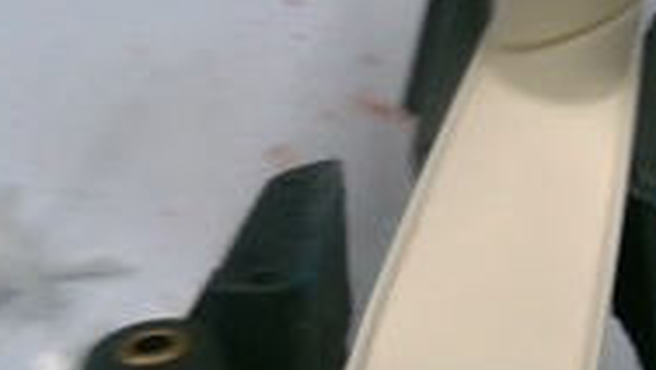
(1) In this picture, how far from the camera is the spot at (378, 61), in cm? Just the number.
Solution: 33.2
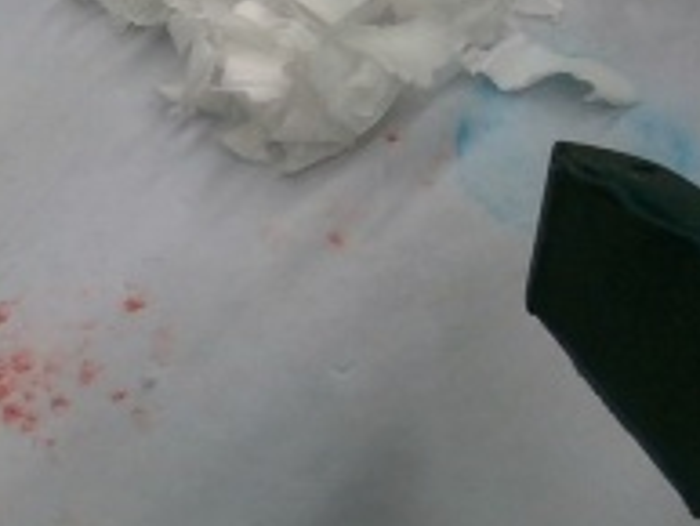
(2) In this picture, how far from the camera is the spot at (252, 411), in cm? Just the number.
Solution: 15.2
